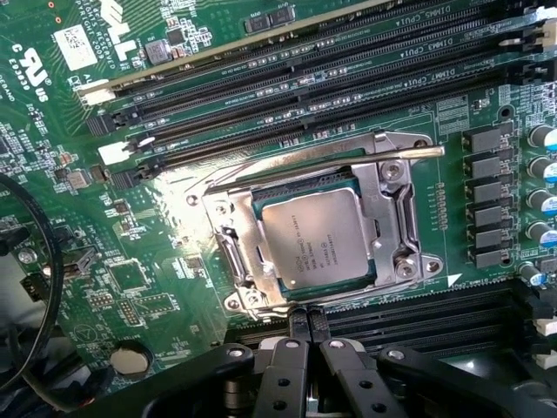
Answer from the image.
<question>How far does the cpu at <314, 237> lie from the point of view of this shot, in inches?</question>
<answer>It's roughly 5.6 inches from the lens.</answer>
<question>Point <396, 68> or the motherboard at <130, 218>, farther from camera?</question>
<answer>The motherboard at <130, 218>, I'd say.</answer>
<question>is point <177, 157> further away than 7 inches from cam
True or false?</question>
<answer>False</answer>
